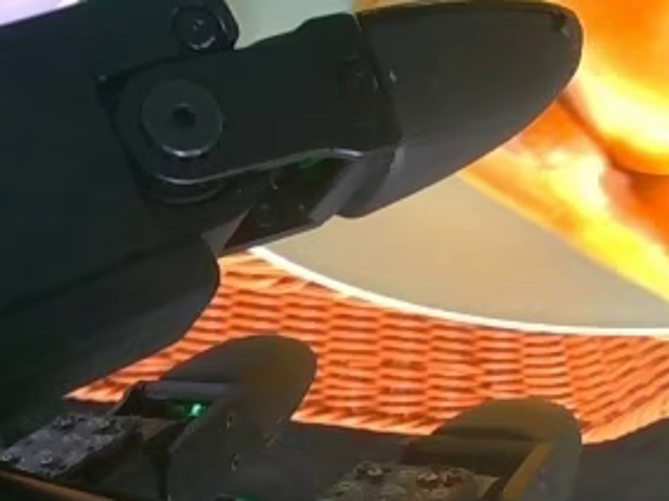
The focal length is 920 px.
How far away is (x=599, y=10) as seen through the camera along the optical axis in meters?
0.162

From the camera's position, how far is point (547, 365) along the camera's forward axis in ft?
1.409

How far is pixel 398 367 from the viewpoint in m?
0.434

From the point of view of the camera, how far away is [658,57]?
0.160 meters

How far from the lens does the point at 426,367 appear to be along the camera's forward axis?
43.5cm
